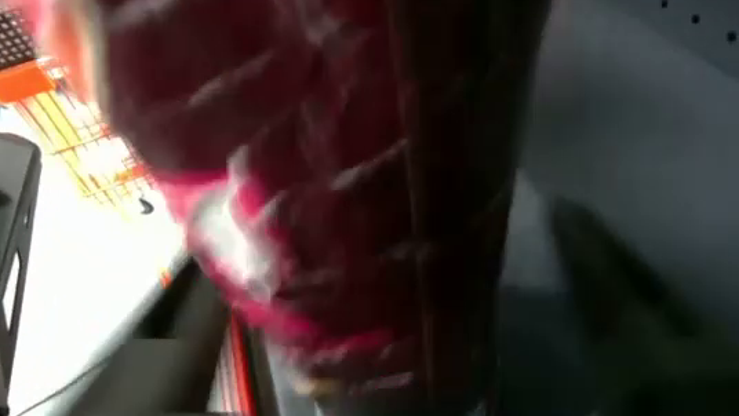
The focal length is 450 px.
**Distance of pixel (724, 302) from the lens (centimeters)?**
19.0 centimeters.

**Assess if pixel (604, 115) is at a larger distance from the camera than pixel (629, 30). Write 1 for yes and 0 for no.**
0

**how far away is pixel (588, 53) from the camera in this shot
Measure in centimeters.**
33.2 centimeters.

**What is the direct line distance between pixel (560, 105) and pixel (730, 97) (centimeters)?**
10.2 centimeters.

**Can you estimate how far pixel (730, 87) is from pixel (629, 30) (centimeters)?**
9.1 centimeters.

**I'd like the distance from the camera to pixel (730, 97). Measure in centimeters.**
27.9 centimeters.

